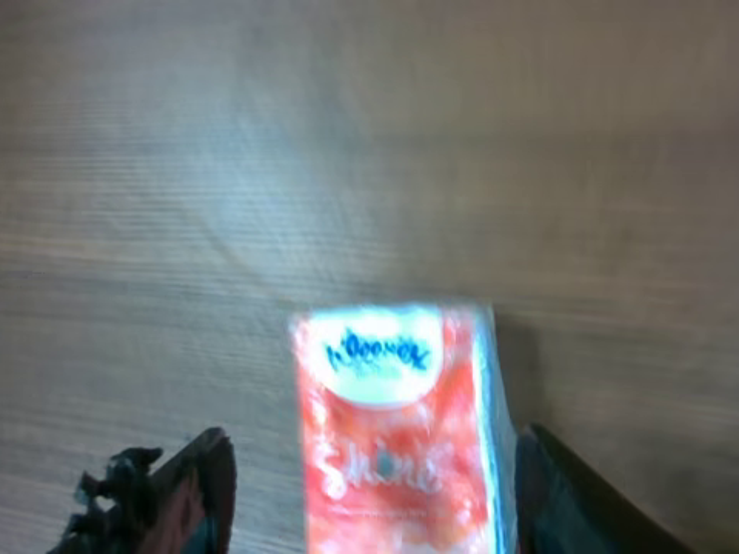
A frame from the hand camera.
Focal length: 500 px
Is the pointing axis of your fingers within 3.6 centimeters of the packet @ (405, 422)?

Yep.

